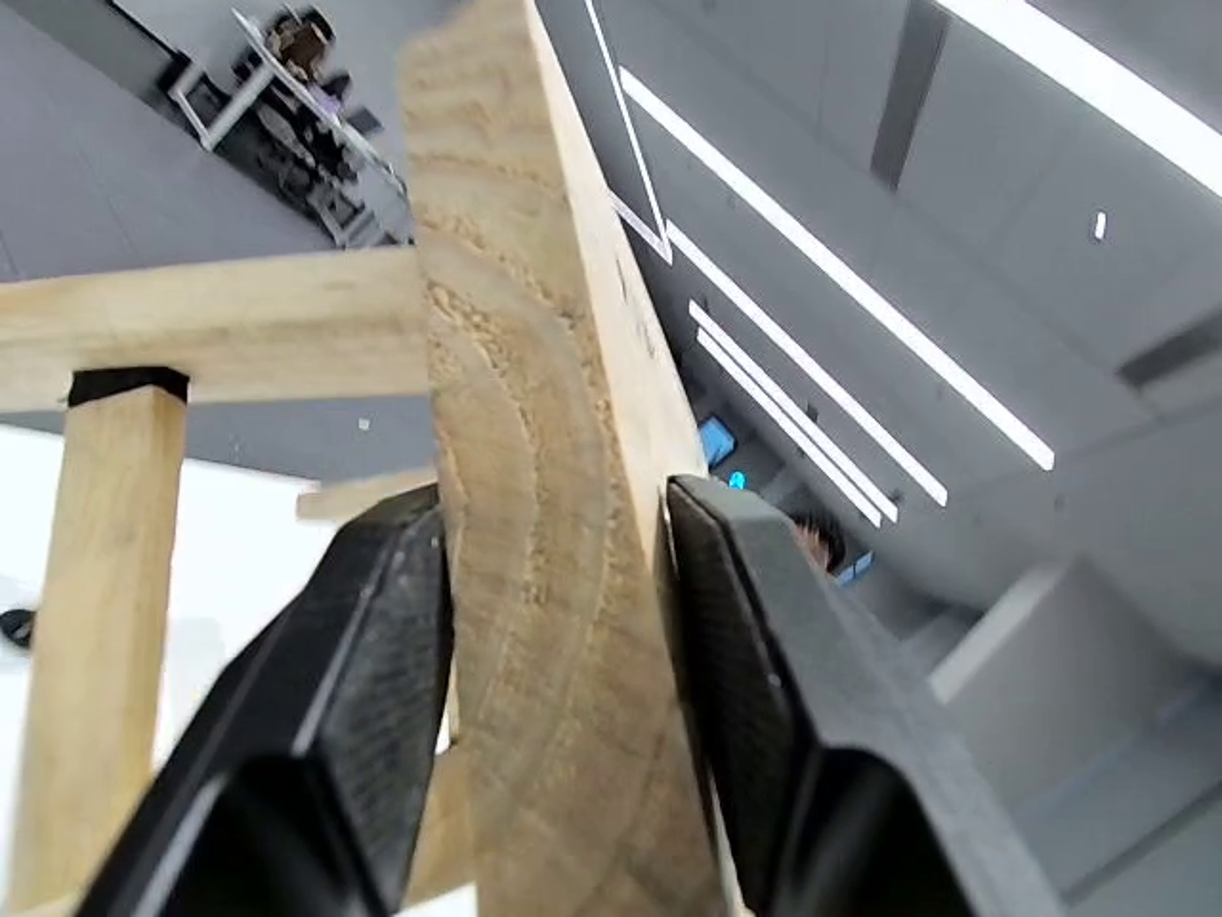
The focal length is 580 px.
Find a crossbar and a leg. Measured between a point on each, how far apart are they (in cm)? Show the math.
Crossbar: at (212, 323), depth ≈ 13.0 cm
Leg: at (98, 631), depth ≈ 12.5 cm
Difference across the image ≈ 7.1 cm
Depth difference = 13.0 − 12.5 = 0.5 cm
Total distance = √(difference across the image² + depth difference²) = √(7.1² + 0.5²) = 7.1 cm
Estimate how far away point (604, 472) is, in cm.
7.7
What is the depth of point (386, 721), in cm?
6.1
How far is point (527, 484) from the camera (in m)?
0.08
